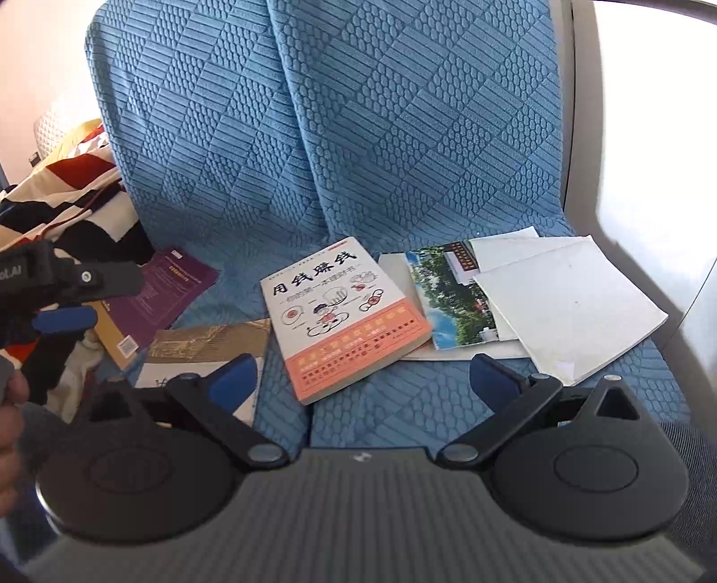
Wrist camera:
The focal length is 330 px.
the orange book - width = 14.3 cm
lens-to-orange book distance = 34.7 cm
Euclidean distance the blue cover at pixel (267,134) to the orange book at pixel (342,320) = 26.4 cm
